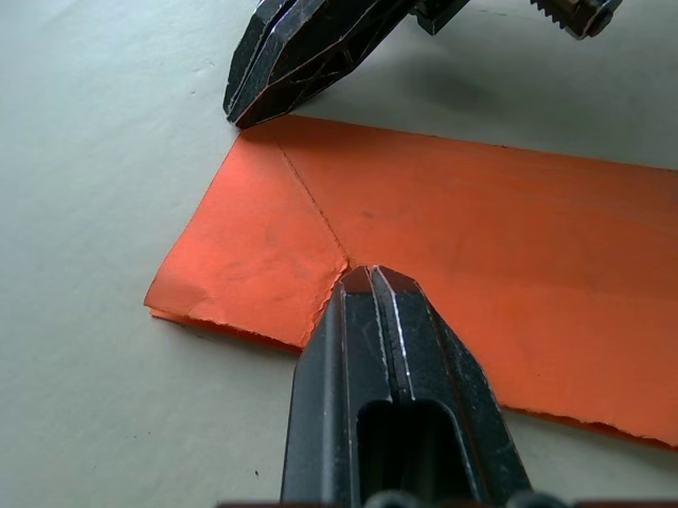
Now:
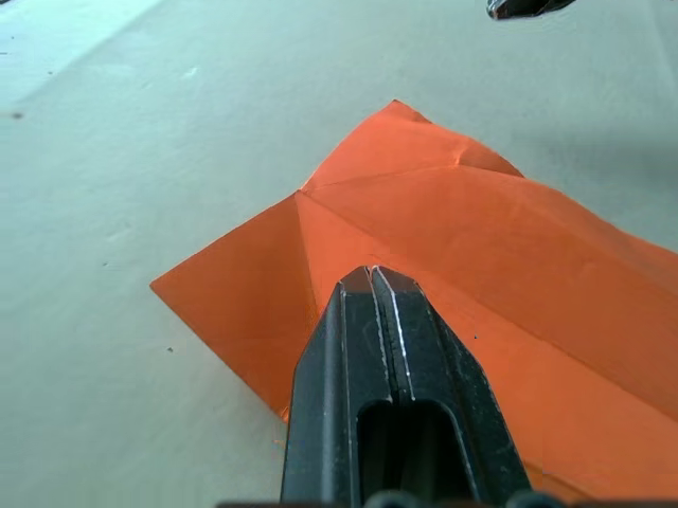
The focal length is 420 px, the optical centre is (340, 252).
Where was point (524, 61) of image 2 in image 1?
out of view
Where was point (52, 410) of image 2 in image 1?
[150, 202]
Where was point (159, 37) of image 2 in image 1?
out of view
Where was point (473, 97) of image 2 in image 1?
out of view
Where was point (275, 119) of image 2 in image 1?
out of view
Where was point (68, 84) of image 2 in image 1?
out of view
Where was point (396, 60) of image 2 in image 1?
out of view
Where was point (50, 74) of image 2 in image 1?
out of view
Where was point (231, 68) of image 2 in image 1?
out of view
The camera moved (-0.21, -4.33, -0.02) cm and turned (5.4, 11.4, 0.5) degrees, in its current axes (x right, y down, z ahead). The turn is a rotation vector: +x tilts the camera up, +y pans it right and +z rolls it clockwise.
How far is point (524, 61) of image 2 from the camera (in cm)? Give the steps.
Match in image 1: out of view, so can't triangulate
Depth ≈ 23.5 cm
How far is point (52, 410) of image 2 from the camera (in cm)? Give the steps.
Match in image 1: (150, 202)
Lens distortion: small
Without the rotation = (150, 202) rotated by (-5.4, -11.4, -0.5) degrees = (39, 241)
Disparity in y = 241 − 410 = -169 px
Pixels from centre = 241 − 252 = -11 px
Depth = (focal length × move down − pixels from centre × move ahead) ÷ disparity = (420 × (-4.33) − (-11) × (-0.02)) ÷ (-169) = (-1818.6 − 0.22) ÷ (-169) = -1818.82 ÷ (-169) = 10.8 cm
